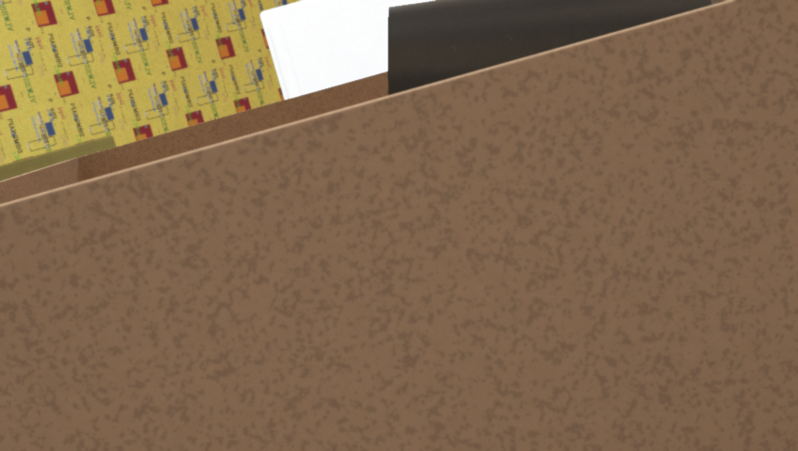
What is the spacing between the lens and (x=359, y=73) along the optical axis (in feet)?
7.28

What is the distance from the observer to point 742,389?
0.13 m

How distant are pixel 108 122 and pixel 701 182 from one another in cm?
400.3

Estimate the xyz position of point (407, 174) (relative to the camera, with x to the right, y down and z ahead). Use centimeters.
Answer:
(0.1, -0.6, 12.5)

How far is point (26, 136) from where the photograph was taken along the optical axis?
3745mm

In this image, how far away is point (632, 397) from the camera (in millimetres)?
130

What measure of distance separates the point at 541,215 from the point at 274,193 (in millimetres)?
29

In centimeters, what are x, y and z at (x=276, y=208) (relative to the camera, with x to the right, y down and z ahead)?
(-1.3, -0.2, 12.4)

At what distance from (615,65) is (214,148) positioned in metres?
0.04

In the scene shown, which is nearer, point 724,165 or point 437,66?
point 724,165

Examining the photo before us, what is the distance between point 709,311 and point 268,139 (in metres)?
0.05

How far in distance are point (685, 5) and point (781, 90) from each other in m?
0.23

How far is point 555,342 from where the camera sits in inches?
5.06

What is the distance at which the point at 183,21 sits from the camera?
426.0cm

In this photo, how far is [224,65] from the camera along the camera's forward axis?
438.2 centimetres

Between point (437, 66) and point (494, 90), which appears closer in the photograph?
point (494, 90)

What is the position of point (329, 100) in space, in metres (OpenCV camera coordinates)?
(-0.029, -0.054, 0.492)

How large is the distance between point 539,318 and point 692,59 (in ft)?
0.11

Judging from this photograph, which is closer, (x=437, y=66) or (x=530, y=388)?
(x=530, y=388)

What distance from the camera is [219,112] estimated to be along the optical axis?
4341 millimetres

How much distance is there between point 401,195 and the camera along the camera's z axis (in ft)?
0.41
